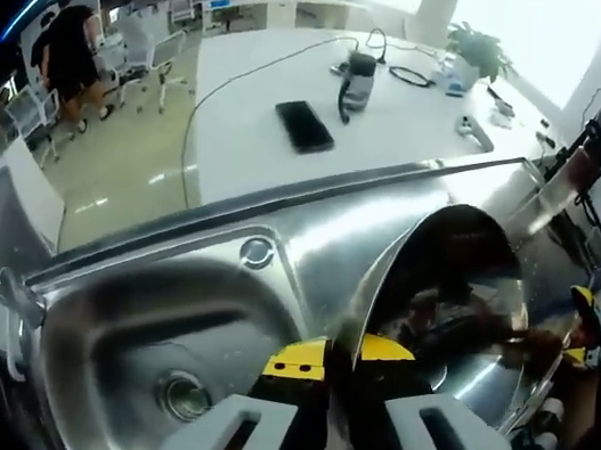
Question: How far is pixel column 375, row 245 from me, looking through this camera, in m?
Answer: Approximately 0.279 meters

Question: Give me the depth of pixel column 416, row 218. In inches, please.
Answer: Approximately 12.0 inches

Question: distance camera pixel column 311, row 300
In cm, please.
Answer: Approximately 24.3 centimeters

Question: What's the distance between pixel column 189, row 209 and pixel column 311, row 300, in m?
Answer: Approximately 0.183 meters

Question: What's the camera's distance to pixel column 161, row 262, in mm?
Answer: Approximately 258 millimeters

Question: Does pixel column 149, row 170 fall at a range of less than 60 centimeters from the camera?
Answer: No

